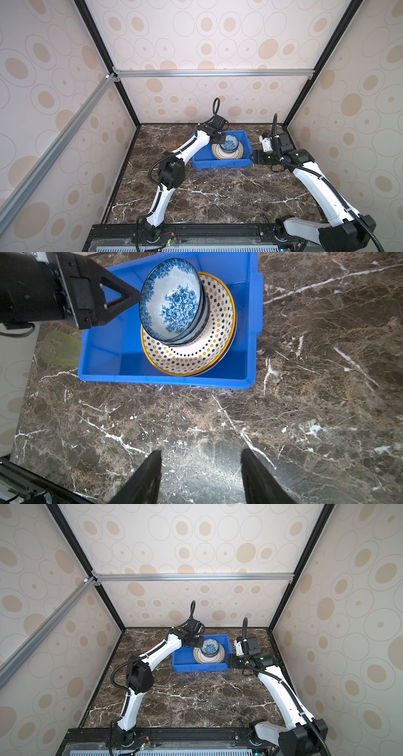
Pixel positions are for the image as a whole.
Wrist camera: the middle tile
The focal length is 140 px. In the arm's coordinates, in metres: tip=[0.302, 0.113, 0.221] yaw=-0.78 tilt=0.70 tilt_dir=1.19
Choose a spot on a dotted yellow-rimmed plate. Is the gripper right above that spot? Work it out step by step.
Dotted yellow-rimmed plate: at (196, 356)
Going straight down, the gripper lands at: (231, 420)
Error right in the image ≈ -0.064 m
Error up in the image ≈ 0.122 m
Image right, in the arm's axes = (cos(yaw), sin(yaw)) = (cos(-0.78), sin(-0.78)) = (0.711, -0.703)
Image up, in the arm's axes = (-sin(yaw), cos(yaw)) = (0.703, 0.711)
Move = error right * image right + error up * image up = -0.064 * (0.711, -0.703) + 0.122 * (0.703, 0.711) = (0.040, 0.132) m
Target = tip + move = (0.302, 0.113) + (0.040, 0.132) = (0.342, 0.245) m
Length of the move = sqrt(0.040^2 + 0.132^2) = 0.138 m
Lined up (within 0.02 m)? 0.138 >= 0.02, so no
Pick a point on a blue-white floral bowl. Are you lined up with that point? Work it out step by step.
Blue-white floral bowl: at (172, 302)
Going straight down, the gripper lands at: (231, 420)
Error right in the image ≈ -0.094 m
Error up in the image ≈ 0.208 m
Image right, in the arm's axes = (cos(yaw), sin(yaw)) = (cos(-0.78), sin(-0.78)) = (0.711, -0.703)
Image up, in the arm's axes = (-sin(yaw), cos(yaw)) = (0.703, 0.711)
Move = error right * image right + error up * image up = -0.094 * (0.711, -0.703) + 0.208 * (0.703, 0.711) = (0.079, 0.214) m
Target = tip + move = (0.302, 0.113) + (0.079, 0.214) = (0.381, 0.327) m
Length of the move = sqrt(0.079^2 + 0.214^2) = 0.228 m
Lined up (within 0.02 m)? 0.228 >= 0.02, so no
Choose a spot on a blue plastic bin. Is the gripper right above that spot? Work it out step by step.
Blue plastic bin: at (104, 354)
Going straight down, the gripper lands at: (231, 420)
Error right in the image ≈ -0.298 m
Error up in the image ≈ 0.143 m
Image right, in the arm's axes = (cos(yaw), sin(yaw)) = (cos(-0.78), sin(-0.78)) = (0.711, -0.703)
Image up, in the arm's axes = (-sin(yaw), cos(yaw)) = (0.703, 0.711)
Move = error right * image right + error up * image up = -0.298 * (0.711, -0.703) + 0.143 * (0.703, 0.711) = (-0.111, 0.311) m
Target = tip + move = (0.302, 0.113) + (-0.111, 0.311) = (0.191, 0.424) m
Length of the move = sqrt((-0.111)^2 + 0.311^2) = 0.330 m
Lined up (within 0.02 m)? 0.330 >= 0.02, so no
